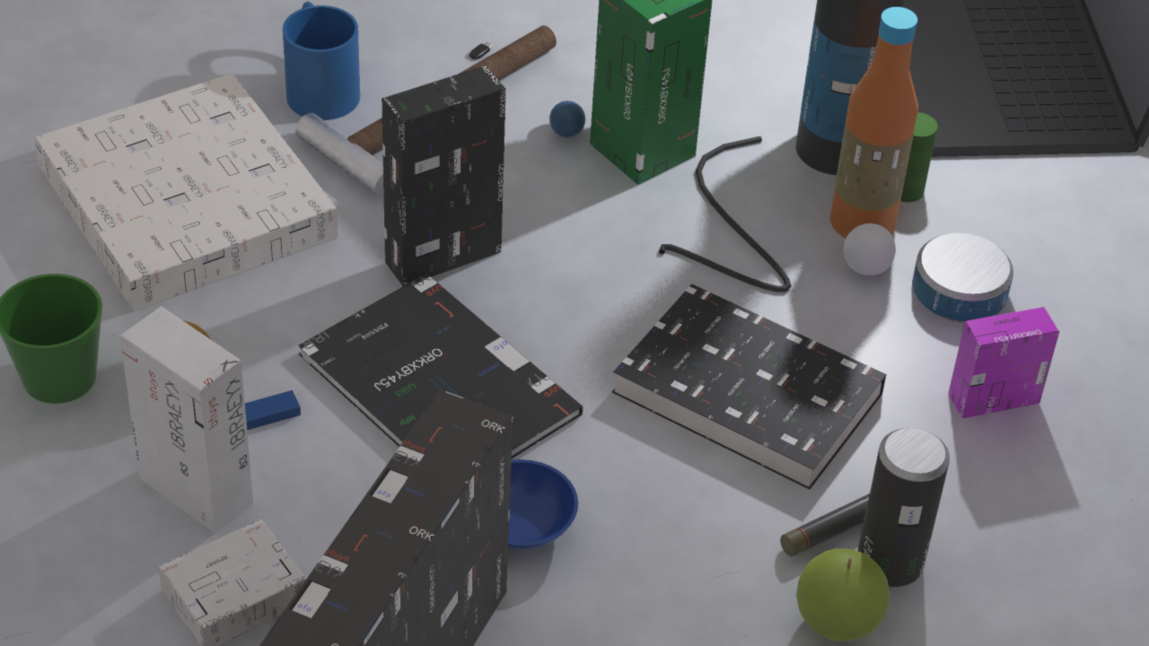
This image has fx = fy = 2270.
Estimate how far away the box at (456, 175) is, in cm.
200.3
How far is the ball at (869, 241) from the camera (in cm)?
200.3
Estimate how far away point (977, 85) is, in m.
2.195
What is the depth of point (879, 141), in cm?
196.1
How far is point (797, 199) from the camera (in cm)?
208.4
